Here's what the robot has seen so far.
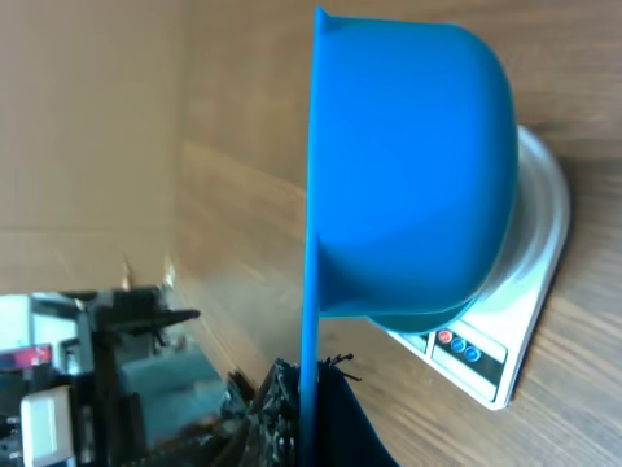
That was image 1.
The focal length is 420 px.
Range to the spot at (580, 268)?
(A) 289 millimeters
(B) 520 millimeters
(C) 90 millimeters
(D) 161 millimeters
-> A
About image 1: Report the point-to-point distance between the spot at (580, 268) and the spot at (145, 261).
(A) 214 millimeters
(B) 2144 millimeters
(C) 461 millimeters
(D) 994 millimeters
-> D
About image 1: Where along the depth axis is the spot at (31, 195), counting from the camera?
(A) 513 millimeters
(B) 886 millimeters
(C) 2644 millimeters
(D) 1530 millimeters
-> B
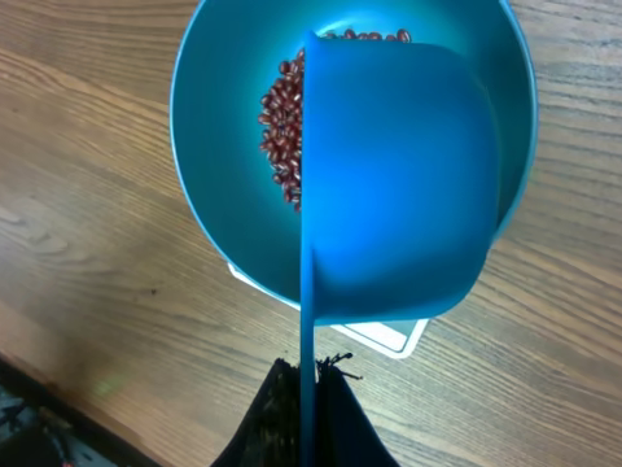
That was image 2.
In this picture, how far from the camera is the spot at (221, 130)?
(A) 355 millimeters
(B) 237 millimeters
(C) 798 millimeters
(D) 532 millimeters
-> B
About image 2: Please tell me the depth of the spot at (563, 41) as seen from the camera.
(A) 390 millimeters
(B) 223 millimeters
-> B
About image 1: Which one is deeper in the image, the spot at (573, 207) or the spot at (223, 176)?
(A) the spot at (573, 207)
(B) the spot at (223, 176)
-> B
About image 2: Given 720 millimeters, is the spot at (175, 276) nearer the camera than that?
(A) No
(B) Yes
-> B
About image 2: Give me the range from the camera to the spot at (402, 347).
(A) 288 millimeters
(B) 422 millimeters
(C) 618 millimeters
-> A
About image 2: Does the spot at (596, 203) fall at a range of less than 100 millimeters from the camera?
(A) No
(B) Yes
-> A
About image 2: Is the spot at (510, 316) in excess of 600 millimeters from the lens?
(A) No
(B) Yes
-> A
